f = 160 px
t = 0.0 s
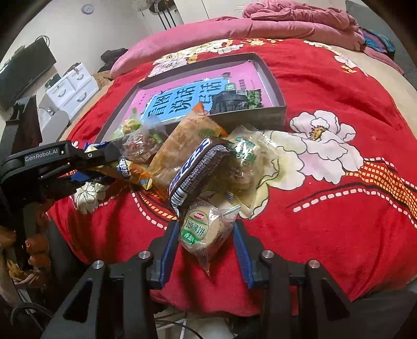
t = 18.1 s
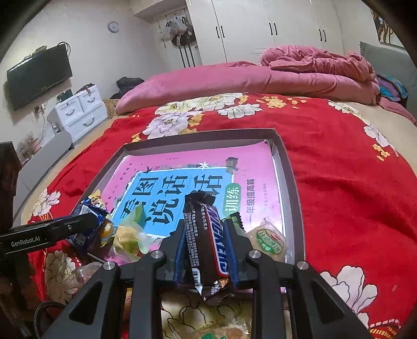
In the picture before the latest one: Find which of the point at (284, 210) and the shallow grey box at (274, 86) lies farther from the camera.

The shallow grey box at (274, 86)

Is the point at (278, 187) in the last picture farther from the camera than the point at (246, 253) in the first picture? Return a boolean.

True

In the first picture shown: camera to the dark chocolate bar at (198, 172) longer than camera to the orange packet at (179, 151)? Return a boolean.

False

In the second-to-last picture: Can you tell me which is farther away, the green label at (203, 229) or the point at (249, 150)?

The point at (249, 150)

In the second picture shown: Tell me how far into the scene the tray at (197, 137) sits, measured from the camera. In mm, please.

271 millimetres

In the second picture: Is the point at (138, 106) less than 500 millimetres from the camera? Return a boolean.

False

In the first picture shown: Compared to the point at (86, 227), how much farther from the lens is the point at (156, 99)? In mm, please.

118 millimetres

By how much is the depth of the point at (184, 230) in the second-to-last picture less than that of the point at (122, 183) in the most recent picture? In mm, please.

140 millimetres

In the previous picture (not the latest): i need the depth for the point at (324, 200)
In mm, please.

107 millimetres

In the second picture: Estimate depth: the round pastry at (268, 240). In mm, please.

109 millimetres

